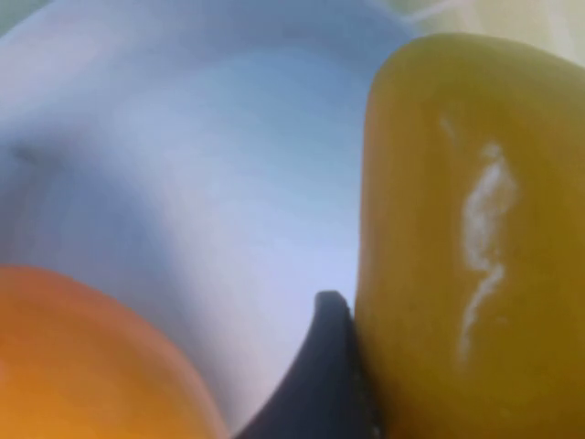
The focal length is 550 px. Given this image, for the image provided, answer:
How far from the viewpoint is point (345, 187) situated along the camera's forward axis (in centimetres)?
19.3

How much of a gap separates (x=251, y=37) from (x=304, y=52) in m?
0.018

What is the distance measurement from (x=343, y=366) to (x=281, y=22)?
0.119 m

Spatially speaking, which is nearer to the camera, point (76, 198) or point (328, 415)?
point (328, 415)

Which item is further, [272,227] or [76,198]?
[272,227]

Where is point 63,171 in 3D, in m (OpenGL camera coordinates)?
(-0.063, 0.015, -0.158)

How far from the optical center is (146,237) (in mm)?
169

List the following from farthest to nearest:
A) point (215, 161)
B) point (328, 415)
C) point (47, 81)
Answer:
point (215, 161), point (47, 81), point (328, 415)

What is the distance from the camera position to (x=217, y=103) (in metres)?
0.172

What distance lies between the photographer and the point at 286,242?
0.615 feet

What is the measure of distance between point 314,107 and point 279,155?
2.0 centimetres

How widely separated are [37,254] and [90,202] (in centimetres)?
2.1

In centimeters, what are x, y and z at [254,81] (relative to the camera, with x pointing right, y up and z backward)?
(-1.0, 4.6, -17.5)

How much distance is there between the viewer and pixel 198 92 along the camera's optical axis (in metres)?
0.169

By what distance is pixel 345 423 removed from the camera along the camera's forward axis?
0.067 m

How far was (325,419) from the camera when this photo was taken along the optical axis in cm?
6.8

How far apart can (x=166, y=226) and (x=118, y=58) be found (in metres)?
0.051

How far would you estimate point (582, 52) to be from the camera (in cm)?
23.0

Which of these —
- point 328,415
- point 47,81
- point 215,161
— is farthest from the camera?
point 215,161

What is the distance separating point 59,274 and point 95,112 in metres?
0.048

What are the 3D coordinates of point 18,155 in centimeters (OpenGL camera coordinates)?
(-7.3, 1.9, -15.2)

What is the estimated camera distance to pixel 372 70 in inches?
7.22

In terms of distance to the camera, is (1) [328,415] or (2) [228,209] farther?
(2) [228,209]
